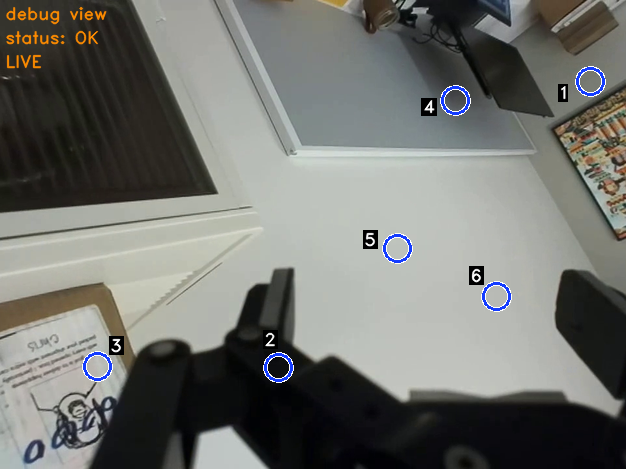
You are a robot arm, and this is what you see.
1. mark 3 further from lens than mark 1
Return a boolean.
false
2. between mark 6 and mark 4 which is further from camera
mark 4
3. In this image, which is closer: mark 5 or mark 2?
mark 2
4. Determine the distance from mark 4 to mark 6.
0.83 meters
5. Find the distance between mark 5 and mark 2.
1.19 meters
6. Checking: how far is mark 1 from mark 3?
2.51 meters
